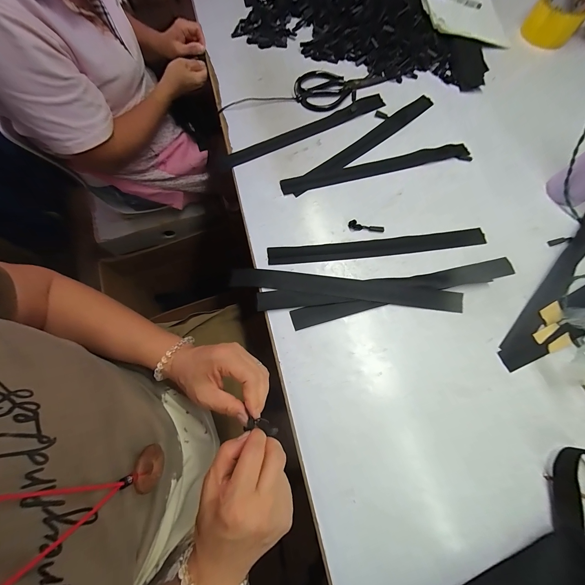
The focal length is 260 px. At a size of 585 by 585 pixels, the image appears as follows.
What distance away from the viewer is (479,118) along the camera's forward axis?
0.509 m

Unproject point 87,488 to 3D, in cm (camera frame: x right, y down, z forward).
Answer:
(-14.6, 14.0, 18.6)

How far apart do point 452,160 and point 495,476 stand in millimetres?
499

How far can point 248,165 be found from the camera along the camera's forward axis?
0.475 metres

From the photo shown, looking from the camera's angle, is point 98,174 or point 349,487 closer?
point 349,487

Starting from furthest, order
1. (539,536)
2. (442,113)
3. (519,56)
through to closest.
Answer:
1. (519,56)
2. (442,113)
3. (539,536)

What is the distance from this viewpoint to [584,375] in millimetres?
332

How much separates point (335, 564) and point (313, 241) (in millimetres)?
413

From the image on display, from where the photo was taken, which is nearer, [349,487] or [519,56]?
[349,487]

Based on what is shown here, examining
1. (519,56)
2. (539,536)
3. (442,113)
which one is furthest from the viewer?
(519,56)

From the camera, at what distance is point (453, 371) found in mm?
361

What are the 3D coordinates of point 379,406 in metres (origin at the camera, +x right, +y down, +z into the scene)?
(0.117, 0.153, 0.347)

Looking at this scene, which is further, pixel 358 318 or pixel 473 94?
pixel 473 94

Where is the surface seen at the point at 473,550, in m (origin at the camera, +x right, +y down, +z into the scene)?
(0.210, 0.298, 0.297)

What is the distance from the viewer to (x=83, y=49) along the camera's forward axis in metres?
0.436

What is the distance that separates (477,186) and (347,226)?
258mm

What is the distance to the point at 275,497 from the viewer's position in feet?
0.740

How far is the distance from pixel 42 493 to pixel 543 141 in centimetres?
82.3

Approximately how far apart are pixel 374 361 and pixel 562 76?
72.6cm

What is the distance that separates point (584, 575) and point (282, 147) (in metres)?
0.682

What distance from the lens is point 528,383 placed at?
13.84 inches

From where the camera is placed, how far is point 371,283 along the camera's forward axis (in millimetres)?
398

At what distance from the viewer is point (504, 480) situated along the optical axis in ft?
1.037
